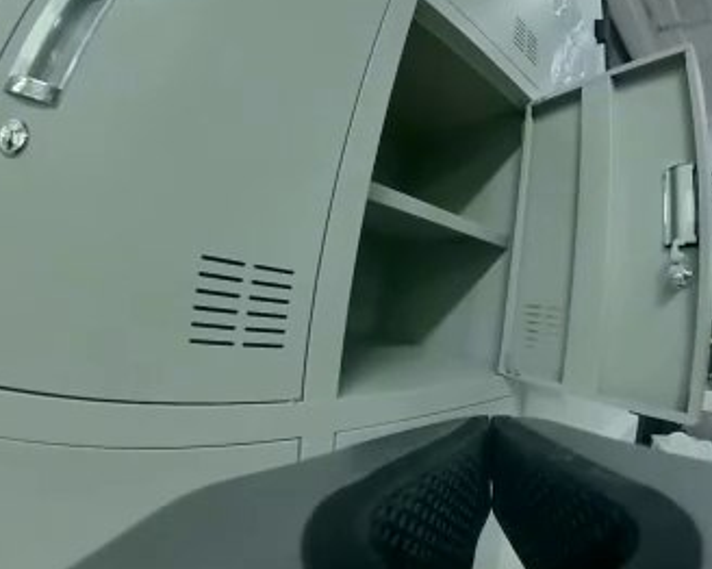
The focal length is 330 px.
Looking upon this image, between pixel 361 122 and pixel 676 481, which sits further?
pixel 361 122

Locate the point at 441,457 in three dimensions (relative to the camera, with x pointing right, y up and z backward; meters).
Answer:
(0.020, -0.048, -0.084)

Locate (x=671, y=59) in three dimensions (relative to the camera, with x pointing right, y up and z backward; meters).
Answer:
(0.352, 0.281, -0.216)

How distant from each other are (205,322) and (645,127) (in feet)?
1.591

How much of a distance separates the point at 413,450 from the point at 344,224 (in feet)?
0.730

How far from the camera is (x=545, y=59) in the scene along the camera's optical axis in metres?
0.436

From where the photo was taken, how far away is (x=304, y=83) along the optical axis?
25.7cm

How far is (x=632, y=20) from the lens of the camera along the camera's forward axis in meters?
2.423

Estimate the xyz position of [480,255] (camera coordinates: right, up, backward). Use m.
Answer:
(0.209, 0.050, -0.533)

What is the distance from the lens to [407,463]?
3.24 inches

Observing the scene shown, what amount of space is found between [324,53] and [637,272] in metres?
0.382

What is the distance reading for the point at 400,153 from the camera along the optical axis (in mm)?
741

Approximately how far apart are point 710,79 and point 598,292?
7.345 meters

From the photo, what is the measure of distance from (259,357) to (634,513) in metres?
0.250

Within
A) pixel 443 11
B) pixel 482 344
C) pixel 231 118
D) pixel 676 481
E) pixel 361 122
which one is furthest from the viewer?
pixel 482 344

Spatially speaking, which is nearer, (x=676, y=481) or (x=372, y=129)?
(x=676, y=481)

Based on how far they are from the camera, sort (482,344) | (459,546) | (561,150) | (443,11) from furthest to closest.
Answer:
(482,344) → (561,150) → (443,11) → (459,546)

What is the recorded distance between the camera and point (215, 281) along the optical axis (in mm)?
242

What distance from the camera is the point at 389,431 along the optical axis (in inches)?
12.71

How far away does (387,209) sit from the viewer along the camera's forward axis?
0.396 meters

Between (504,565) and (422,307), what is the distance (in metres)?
0.501

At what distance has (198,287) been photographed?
9.32 inches
